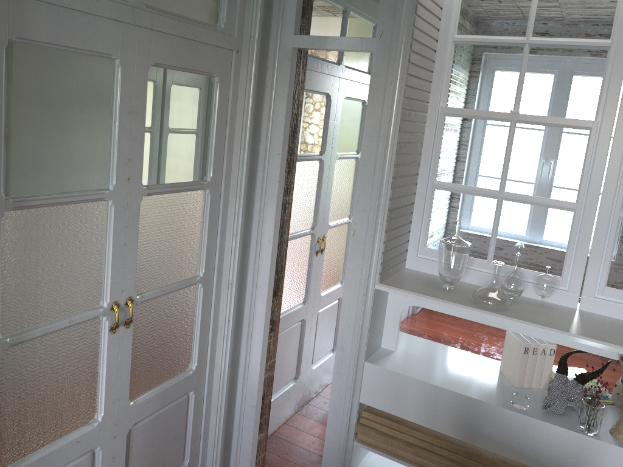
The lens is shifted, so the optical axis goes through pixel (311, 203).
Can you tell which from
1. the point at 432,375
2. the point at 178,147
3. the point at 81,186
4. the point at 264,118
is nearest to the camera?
the point at 81,186

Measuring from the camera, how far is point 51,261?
1.66 m

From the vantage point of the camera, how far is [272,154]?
2404 mm

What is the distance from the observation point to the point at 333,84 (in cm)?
306

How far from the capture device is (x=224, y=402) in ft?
8.24

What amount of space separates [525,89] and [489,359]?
47.3 inches

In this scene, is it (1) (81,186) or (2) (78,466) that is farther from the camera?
(2) (78,466)

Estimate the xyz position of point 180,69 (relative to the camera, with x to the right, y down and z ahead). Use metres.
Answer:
(-0.48, -0.50, 1.99)

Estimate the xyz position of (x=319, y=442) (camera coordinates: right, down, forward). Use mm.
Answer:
(48, 1386, 3122)

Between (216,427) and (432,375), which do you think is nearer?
(432,375)

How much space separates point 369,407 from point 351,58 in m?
1.97

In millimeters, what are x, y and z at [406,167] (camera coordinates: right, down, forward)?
(398, -151, 2263)

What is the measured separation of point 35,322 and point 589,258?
2.01 m

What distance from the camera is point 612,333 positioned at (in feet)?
6.35

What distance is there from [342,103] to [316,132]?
1.14ft

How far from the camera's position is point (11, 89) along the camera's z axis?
4.77ft

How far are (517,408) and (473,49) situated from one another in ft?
4.79

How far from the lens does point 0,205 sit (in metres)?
1.47

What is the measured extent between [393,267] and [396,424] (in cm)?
65

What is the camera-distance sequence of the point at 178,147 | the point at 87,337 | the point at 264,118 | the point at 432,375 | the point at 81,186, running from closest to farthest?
1. the point at 81,186
2. the point at 87,337
3. the point at 178,147
4. the point at 432,375
5. the point at 264,118

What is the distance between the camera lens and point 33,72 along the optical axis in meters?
1.50

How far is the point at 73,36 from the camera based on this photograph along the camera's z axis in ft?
5.16
